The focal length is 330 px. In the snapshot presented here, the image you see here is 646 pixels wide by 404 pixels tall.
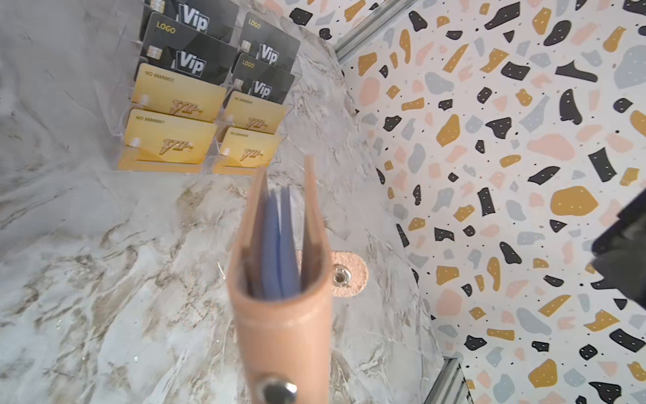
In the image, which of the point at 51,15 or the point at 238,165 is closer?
the point at 51,15

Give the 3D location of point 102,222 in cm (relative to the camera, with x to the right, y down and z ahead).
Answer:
(-18.0, 1.6, 25.0)

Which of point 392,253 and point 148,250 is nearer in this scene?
point 148,250

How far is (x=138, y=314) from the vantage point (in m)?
0.25

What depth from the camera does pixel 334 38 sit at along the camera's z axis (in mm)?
809

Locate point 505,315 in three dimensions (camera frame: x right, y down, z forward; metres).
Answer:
(0.383, 0.229, 0.725)

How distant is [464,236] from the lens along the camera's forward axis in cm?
75.3

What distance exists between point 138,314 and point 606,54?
80.1cm

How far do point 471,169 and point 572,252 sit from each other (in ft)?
0.76

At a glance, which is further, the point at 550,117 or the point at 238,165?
the point at 550,117

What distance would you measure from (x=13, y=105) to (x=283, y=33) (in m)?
0.25

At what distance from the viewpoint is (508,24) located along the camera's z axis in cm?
69.4

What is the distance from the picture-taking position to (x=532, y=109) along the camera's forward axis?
685 mm

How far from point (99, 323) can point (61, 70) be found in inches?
7.96

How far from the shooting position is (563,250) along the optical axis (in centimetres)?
67.4

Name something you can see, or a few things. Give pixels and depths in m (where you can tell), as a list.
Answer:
- credit cards [183,89]: 0.288 m
- clear plastic rack [120,118]
- desk [6,276]: 0.190 m
- card holder [286,337]: 0.052 m

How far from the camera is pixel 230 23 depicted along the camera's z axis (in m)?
0.31

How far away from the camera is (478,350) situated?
0.75 metres
